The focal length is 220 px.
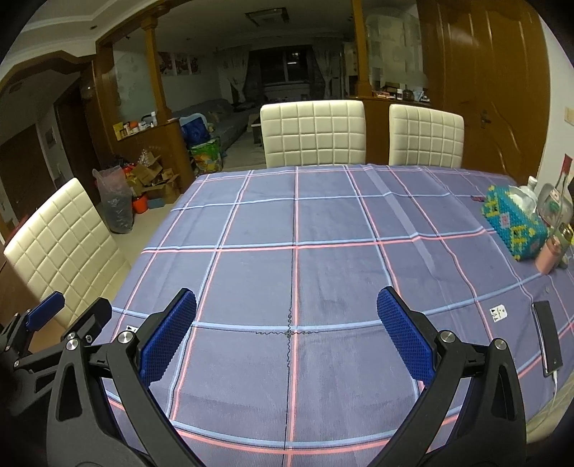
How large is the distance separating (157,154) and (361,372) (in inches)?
102.76

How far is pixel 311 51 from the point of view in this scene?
4.305 meters

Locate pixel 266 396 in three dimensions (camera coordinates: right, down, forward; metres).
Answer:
(-0.024, 0.195, 0.208)

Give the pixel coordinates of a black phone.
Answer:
(547, 337)

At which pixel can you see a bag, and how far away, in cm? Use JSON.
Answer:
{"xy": [114, 204], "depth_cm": 175.4}

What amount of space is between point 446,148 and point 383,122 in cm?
115.2

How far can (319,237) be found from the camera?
1.384ft

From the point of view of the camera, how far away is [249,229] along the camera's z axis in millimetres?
463

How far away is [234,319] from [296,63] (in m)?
6.215

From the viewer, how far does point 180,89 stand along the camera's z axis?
10.517 ft

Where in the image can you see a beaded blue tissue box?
(514,224)

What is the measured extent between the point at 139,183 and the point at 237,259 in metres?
2.317

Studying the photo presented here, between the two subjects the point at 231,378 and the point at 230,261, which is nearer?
the point at 231,378

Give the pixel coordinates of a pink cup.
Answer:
(550, 255)

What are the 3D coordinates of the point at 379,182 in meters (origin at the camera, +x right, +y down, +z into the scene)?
(0.263, -0.135, 0.578)

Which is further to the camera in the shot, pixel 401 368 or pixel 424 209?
pixel 424 209

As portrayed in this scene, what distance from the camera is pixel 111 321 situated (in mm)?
285

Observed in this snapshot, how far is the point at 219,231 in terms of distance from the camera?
1.528 ft

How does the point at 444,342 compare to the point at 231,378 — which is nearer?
the point at 444,342

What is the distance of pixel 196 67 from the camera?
11.618 feet

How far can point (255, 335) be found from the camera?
276 mm
